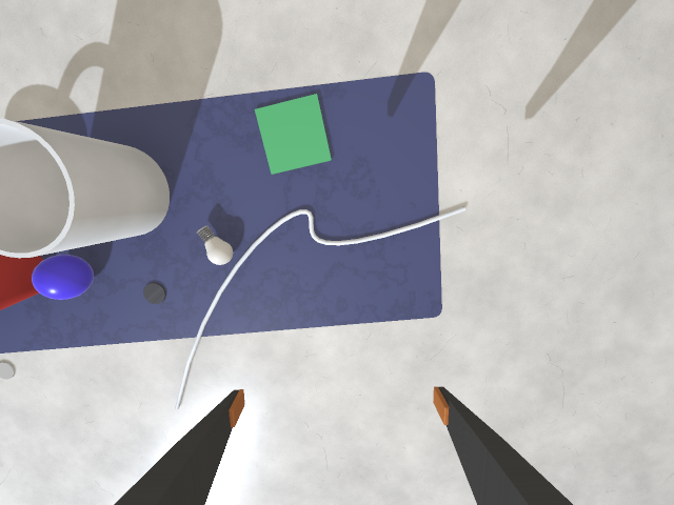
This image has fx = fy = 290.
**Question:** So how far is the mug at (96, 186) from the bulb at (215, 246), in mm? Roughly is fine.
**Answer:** 89

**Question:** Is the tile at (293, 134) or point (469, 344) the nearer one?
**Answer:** tile at (293, 134)

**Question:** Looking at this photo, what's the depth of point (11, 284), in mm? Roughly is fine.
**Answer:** 242

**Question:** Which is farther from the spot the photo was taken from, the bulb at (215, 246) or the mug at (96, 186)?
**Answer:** bulb

